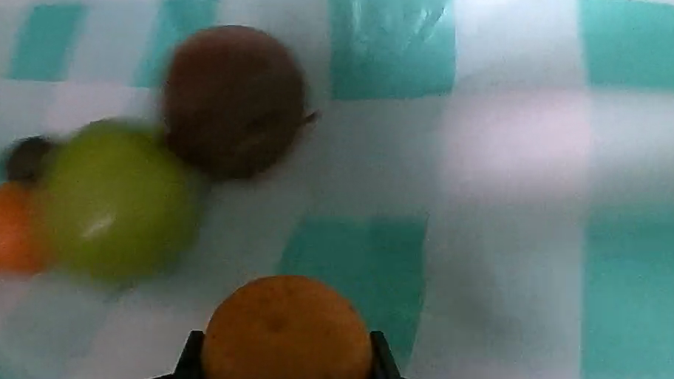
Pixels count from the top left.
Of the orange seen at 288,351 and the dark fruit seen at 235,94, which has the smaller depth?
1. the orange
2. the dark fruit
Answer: 1
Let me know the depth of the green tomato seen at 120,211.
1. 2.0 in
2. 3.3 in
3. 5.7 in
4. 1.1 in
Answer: 3
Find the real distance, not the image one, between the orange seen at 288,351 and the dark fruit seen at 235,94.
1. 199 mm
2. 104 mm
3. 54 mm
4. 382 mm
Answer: 2
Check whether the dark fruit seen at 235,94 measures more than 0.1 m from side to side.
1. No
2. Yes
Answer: 1
